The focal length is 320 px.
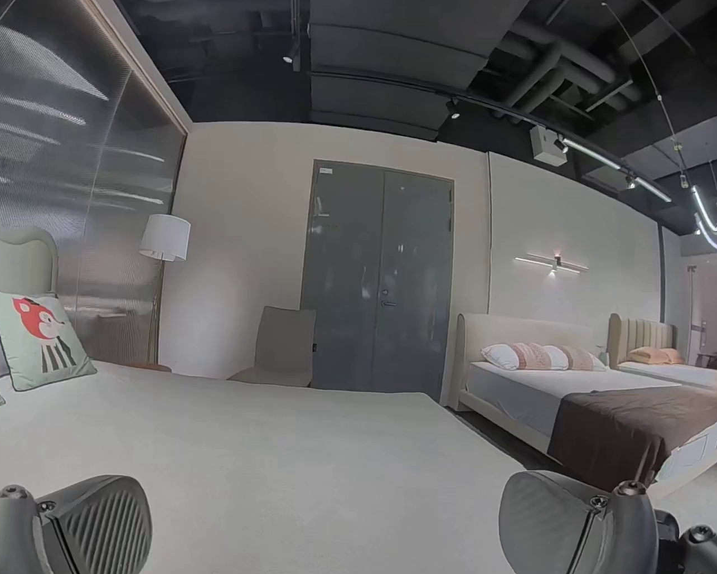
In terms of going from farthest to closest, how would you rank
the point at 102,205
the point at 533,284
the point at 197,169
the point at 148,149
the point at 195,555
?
the point at 533,284
the point at 197,169
the point at 148,149
the point at 102,205
the point at 195,555

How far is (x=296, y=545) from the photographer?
32.9 cm

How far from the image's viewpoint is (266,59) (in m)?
3.021

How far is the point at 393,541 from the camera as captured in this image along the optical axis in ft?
1.182

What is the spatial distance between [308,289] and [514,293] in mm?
2147

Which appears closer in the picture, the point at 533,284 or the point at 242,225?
the point at 242,225

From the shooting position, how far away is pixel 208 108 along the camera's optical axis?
2.900 metres

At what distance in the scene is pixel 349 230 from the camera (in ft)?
9.799

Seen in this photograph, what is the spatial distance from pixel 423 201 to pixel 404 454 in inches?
110.35

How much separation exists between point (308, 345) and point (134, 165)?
1.995 metres

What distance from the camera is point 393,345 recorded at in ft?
9.749

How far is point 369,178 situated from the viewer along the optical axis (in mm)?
3060

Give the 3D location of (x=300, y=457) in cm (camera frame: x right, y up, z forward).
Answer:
(-12.3, -37.5, 62.1)

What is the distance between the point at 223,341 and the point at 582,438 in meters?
2.800

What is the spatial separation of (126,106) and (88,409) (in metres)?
2.259

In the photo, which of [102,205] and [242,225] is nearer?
[102,205]

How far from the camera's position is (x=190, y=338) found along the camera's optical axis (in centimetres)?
261.4

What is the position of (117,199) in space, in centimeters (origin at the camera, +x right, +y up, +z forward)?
(-174.3, 69.8, 183.5)

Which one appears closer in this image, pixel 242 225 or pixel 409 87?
pixel 409 87

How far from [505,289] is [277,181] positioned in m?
2.560

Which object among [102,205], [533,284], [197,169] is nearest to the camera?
[102,205]

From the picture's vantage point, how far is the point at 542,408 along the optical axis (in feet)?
5.393

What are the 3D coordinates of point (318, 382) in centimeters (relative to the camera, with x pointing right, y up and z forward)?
(-36.4, -88.5, 281.9)
